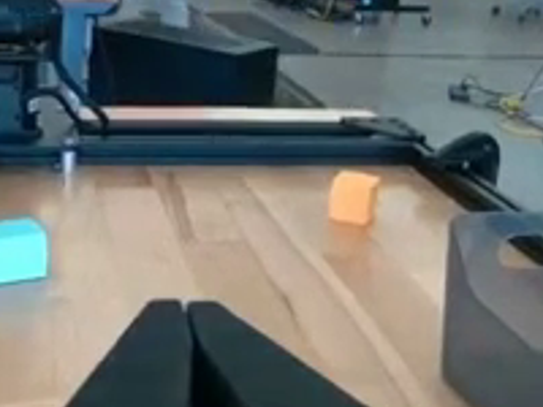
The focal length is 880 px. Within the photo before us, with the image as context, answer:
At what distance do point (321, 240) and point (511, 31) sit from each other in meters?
3.877

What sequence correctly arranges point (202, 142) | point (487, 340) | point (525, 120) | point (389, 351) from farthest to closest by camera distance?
point (525, 120) → point (202, 142) → point (389, 351) → point (487, 340)

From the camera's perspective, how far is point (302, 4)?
14.612 feet

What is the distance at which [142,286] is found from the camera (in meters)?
0.541

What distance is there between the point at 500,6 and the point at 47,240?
13.859 ft

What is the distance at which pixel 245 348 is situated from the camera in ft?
0.298

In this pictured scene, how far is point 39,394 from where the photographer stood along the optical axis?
1.367ft

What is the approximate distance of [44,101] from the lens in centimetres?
81.6

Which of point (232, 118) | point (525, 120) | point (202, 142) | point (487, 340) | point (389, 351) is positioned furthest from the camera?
point (525, 120)

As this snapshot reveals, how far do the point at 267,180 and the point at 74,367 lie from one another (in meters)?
0.338

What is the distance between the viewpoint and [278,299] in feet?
1.798

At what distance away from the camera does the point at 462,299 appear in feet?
1.505

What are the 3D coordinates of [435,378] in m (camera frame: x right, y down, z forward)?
(0.083, 0.092, 0.483)

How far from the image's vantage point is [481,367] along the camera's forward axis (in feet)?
1.478

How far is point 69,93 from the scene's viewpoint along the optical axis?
2.595ft

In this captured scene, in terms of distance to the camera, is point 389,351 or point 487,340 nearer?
point 487,340

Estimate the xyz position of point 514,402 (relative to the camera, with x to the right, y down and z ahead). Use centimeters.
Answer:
(10.7, 9.0, 42.4)

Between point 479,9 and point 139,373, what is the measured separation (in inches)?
181.87

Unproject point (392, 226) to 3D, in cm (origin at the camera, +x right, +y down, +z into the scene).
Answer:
(8.6, 1.7, 68.1)

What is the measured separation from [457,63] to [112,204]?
3.319 metres

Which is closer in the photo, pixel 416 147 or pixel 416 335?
pixel 416 335

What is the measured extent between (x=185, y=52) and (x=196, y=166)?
1.309 meters

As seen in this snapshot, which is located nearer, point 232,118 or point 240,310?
point 240,310
